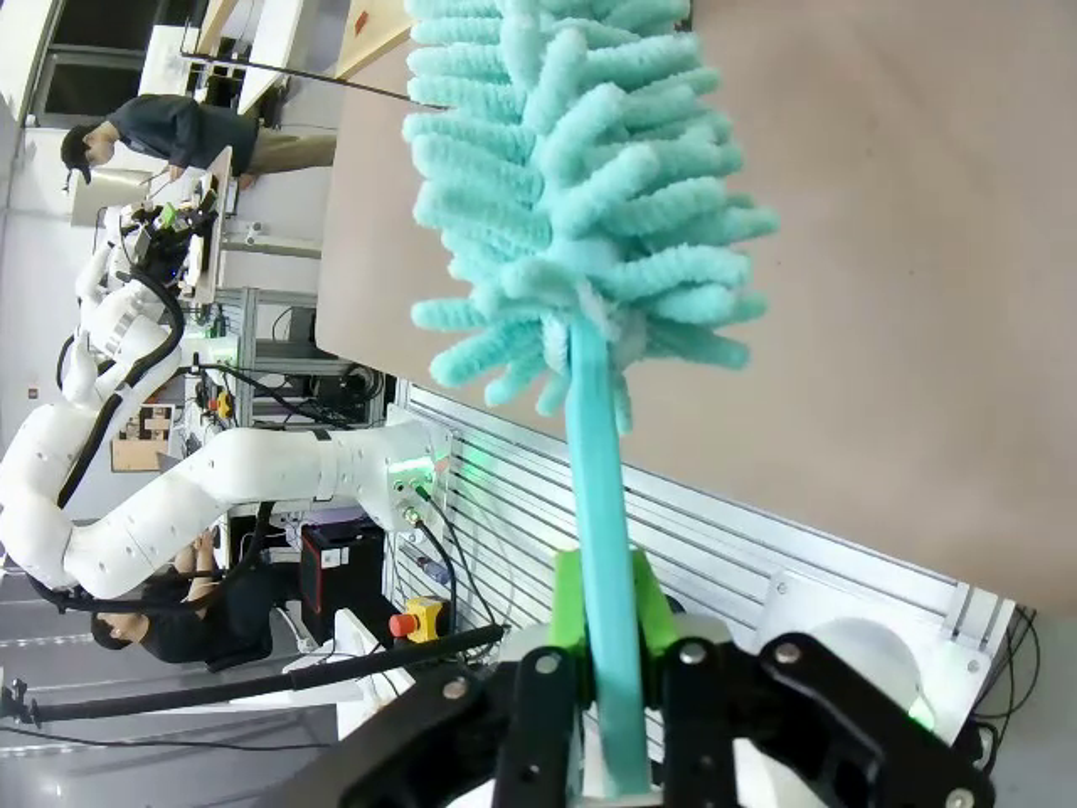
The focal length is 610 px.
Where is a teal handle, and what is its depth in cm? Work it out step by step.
Location: (589, 411)
Endpoints: (581, 558), (630, 553)
Size in pixels = √((630 - 581)² + (558 - 553)²) = 49 px
Real size ≈ 1.0 cm
Depth = focal length · real size / size in pixels = 610 · 1.0 / 49 = 12.4 cm
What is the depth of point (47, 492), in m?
0.70
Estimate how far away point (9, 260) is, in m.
3.69
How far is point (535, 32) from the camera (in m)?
0.12
